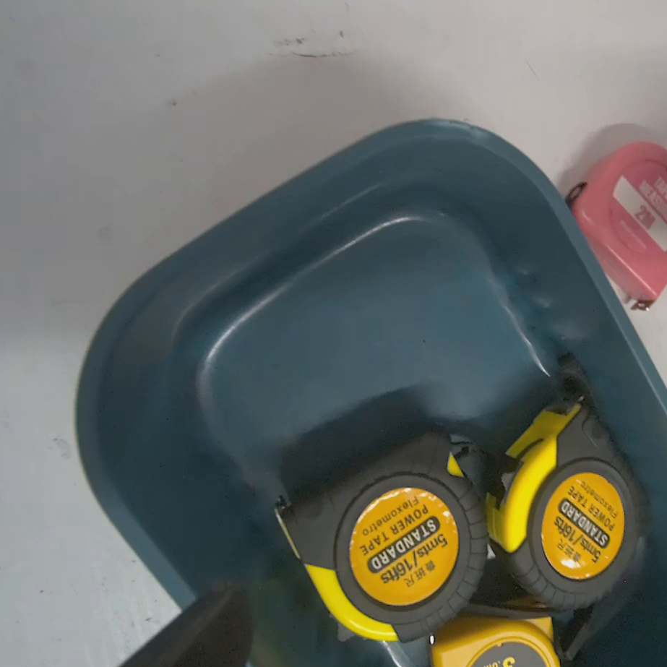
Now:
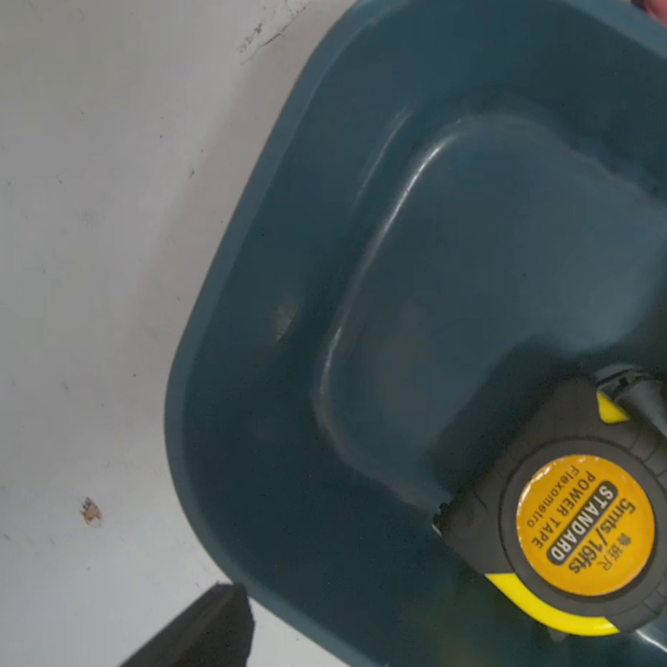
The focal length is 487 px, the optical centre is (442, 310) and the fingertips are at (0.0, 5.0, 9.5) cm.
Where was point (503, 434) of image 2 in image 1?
[361, 455]
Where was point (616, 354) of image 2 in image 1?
[463, 428]
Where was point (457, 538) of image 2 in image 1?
[298, 525]
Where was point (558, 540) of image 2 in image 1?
[381, 552]
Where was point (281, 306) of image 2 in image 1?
[221, 277]
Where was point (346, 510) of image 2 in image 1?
[195, 469]
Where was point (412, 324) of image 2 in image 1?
[319, 336]
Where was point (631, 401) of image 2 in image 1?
[464, 465]
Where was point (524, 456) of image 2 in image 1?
[382, 477]
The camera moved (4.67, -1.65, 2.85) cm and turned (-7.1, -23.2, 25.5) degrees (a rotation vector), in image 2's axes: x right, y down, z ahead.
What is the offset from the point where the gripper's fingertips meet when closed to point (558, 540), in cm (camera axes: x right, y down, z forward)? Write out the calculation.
Same point in image 1: (381, 552)
Lens distortion: small, but non-square pixels can throw off triangulation
Estimated depth ≈ 16.0 cm
Right of the camera ≈ 3.8 cm
Down from the camera ≈ 7.0 cm
From the fingertips = (right, down, depth) - fingertips = (3.8, 7.0, 16.0) - (0.0, 5.0, 9.5) = (3.8, 2.0, 6.5) cm
Would the fingertips close on that exact spot? no
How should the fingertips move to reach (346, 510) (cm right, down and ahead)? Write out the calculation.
Same point in image 1: (195, 469)
Lens distortion: small
With the camera's turn undone = (195, 469) rotated by (7.1, 23.2, -25.5) degrees = (476, 435)
Disparity in x = 476 - 346 = 130 px
Pixels from centre = 476 - 442 = 34 px
Depth = (focal length × move right - pixels from centre × move ahead) / disparity = (487 × 4.67 - 34 × 2.85) / 130 = (2274.29 - 96.9) / 130 = 2177.39 / 130 = 16.7 cm
Right of the camera ≈ -3.3 cm
Down from the camera ≈ 6.4 cm
From the fingertips = (right, down, depth) - fingertips = (-3.3, 6.4, 16.7) - (0.0, 5.0, 9.5) = (-3.3, 1.4, 7.2) cm
Would the fingertips close on that exact spot? no
